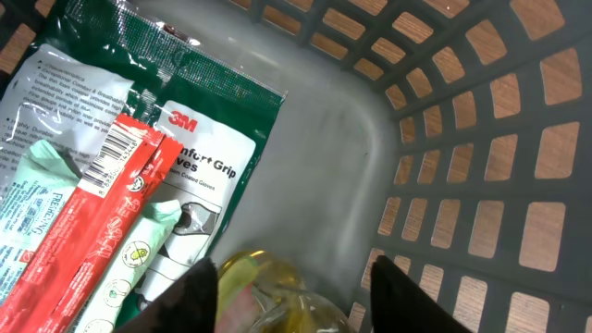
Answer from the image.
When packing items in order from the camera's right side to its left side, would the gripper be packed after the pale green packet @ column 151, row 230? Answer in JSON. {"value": "no"}
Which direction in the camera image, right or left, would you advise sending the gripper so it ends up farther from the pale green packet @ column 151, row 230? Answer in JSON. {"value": "right"}
